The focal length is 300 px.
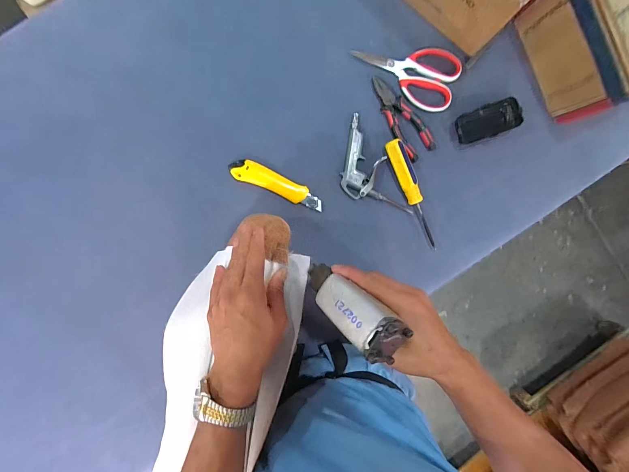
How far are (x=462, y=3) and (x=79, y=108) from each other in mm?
615

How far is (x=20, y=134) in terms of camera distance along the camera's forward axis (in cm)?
49.5

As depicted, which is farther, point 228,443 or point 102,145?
point 102,145

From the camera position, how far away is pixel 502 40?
513 mm

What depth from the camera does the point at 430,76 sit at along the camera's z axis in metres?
0.51

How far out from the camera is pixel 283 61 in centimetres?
49.9

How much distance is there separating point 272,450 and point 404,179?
0.42 metres

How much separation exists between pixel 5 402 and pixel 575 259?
189.6 centimetres

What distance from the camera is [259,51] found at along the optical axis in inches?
19.45

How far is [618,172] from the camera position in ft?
4.02

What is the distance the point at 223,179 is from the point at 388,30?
377mm

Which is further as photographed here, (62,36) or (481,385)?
(62,36)

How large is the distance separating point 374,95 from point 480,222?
0.983 ft

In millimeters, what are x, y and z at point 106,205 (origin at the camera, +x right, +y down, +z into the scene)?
(-349, -51, 505)

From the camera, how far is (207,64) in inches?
19.29

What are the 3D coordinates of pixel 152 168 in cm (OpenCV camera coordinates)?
(-26.9, -11.3, 49.8)

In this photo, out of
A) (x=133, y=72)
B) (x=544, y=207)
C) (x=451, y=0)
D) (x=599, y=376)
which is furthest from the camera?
(x=599, y=376)

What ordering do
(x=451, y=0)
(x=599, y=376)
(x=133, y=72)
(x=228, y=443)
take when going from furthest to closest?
(x=599, y=376), (x=133, y=72), (x=451, y=0), (x=228, y=443)

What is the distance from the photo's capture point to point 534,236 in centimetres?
130.8

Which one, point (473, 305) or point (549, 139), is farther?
point (473, 305)

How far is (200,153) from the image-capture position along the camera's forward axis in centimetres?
49.9

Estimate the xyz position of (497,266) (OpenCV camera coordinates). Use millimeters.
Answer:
(800, 134, 1316)

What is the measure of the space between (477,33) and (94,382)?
2.838 feet
